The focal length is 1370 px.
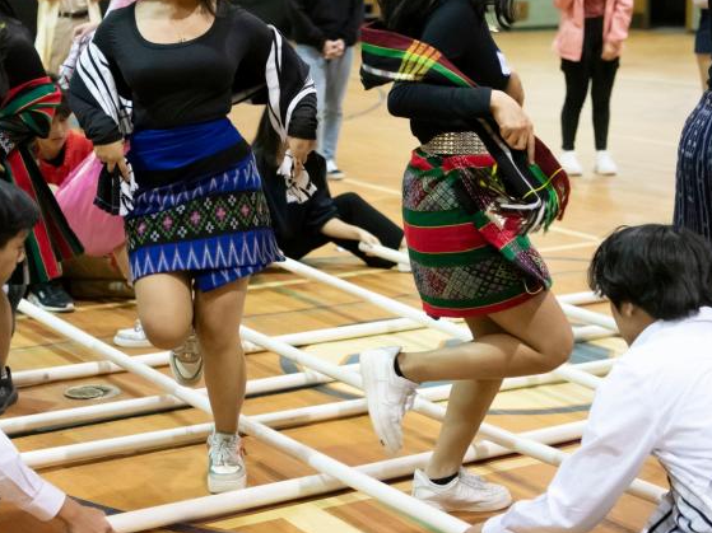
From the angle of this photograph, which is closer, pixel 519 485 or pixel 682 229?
pixel 682 229

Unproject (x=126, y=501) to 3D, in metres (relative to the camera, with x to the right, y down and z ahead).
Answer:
(-0.61, 0.63, 3.69)

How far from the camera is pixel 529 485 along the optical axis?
3.79m

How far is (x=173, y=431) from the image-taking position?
4066 mm

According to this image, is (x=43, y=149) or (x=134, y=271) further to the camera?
(x=43, y=149)

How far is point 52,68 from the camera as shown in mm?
7051

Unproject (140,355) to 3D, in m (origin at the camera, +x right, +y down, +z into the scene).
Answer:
(-0.79, 0.33, 5.02)

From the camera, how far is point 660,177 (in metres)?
8.75

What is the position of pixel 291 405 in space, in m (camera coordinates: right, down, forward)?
(-0.21, 0.45, 4.51)

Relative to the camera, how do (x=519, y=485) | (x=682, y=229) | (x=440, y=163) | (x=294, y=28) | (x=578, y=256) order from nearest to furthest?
(x=682, y=229), (x=440, y=163), (x=519, y=485), (x=578, y=256), (x=294, y=28)

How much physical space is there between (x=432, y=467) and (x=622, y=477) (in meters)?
1.07

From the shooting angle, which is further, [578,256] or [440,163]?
[578,256]

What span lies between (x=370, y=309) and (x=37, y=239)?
74.3 inches

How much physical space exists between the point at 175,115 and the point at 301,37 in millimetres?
5425

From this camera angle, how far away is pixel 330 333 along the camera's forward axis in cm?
519

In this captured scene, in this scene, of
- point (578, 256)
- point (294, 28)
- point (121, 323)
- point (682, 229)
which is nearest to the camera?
point (682, 229)

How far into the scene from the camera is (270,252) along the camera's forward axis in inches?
143

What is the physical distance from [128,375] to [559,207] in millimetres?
2049

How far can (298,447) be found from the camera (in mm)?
3754

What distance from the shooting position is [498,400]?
4.51 metres

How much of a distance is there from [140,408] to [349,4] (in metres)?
4.91

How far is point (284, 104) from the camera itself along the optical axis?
3.57 metres

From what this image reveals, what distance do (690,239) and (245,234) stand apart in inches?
52.2
